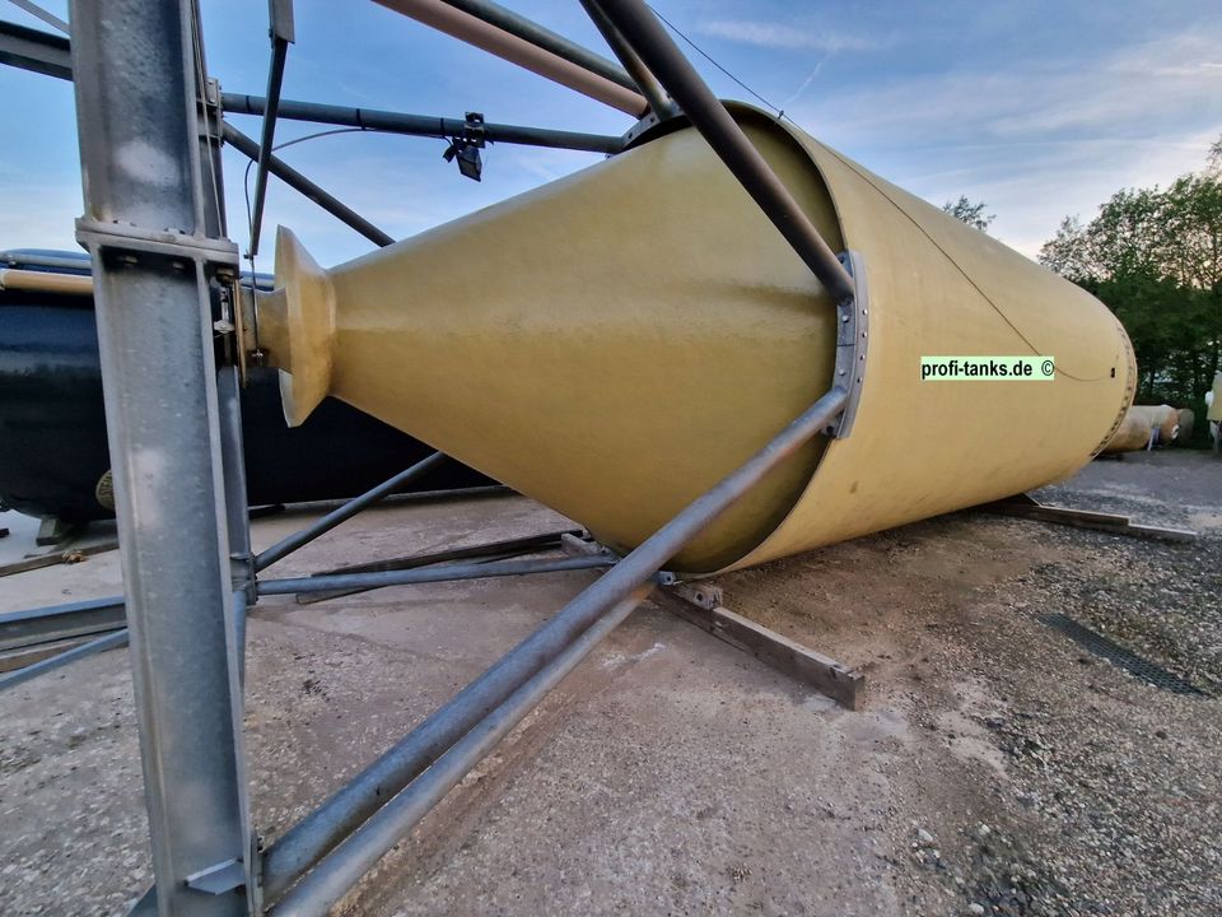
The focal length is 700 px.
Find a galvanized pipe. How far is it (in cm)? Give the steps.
Position in the image: (518, 662)
Edge pixels: (264, 881), (844, 392)
Span in pixels = √((844 - 264)² + (881 - 392)²) = 759 px
True span ≈ 225.2 cm
Depth = focal length × true span / span in pixels = 700 × 225.2 / 759 = 207.7 cm
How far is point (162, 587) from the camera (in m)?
1.70
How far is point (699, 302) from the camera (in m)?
2.97
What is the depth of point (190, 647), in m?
1.73
